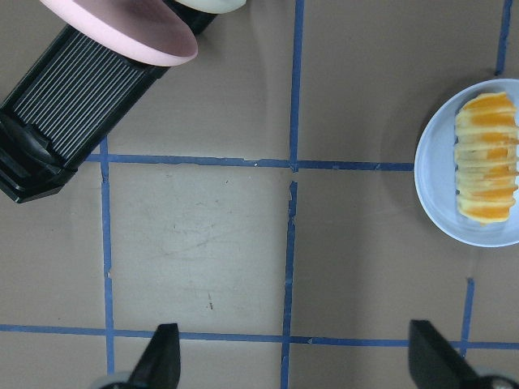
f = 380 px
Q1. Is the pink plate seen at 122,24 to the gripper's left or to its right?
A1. left

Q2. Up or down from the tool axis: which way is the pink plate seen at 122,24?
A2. up

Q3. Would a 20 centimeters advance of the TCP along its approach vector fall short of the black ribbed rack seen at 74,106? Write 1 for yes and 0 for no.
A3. 1

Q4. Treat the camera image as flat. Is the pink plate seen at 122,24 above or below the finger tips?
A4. above

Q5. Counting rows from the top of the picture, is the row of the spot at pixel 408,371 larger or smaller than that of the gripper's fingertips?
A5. larger

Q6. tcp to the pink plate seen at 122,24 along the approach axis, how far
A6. 17.0 centimeters

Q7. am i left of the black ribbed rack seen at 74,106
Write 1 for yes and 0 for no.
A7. 0

